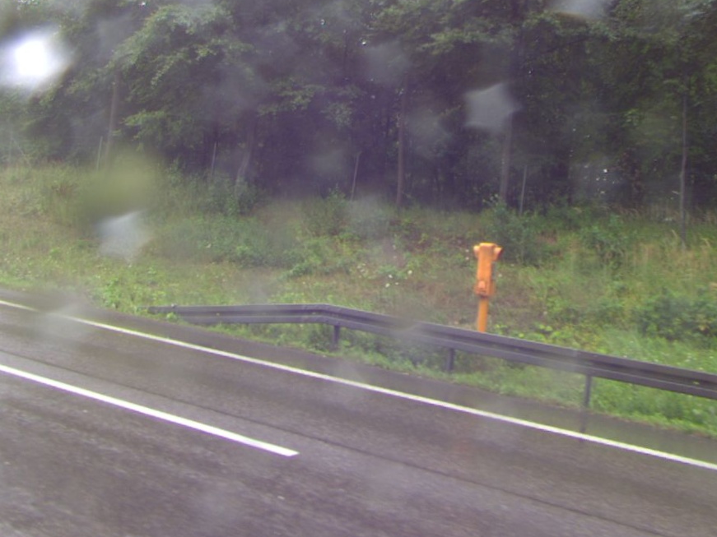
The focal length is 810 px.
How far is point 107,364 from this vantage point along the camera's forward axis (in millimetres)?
8714

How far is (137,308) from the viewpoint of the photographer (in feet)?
49.2

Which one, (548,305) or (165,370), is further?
(548,305)

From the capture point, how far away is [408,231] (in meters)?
19.3

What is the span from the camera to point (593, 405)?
1119 centimetres

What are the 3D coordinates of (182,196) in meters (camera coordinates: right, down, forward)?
(-5.04, -1.98, 22.97)

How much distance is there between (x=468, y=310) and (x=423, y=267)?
199 centimetres

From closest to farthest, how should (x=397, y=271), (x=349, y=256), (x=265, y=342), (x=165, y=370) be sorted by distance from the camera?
(x=165, y=370), (x=265, y=342), (x=397, y=271), (x=349, y=256)

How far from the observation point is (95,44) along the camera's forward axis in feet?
97.4

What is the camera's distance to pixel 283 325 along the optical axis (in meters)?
14.2

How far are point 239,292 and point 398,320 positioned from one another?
16.1 ft

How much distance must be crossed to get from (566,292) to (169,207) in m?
10.7

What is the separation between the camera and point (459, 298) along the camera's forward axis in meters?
15.4

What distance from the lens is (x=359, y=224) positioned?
20.2 m

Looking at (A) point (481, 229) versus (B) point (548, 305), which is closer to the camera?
(B) point (548, 305)

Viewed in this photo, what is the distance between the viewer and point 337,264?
16.8 meters

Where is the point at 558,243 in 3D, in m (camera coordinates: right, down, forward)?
(4.28, -0.51, 17.57)

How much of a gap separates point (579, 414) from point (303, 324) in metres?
5.19

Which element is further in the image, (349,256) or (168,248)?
(168,248)

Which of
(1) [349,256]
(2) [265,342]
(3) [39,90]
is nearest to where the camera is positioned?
(2) [265,342]

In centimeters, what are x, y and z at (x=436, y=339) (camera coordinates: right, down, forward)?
(114, 99, 1199)

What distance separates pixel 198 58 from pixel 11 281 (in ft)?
27.9

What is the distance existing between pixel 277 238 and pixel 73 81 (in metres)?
13.2
